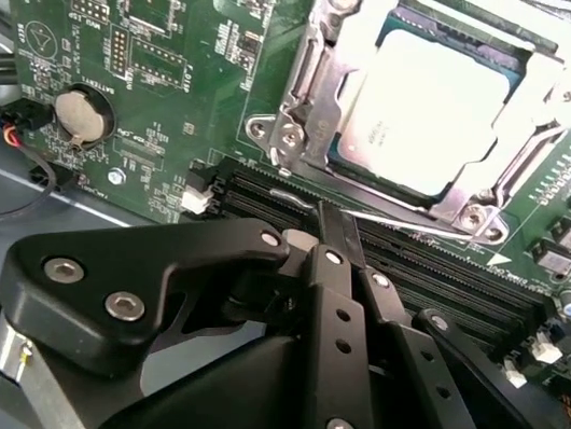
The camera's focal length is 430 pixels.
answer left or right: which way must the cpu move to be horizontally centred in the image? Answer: left
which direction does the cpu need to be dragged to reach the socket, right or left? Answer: left
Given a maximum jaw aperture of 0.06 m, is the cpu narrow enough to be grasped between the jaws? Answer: Yes
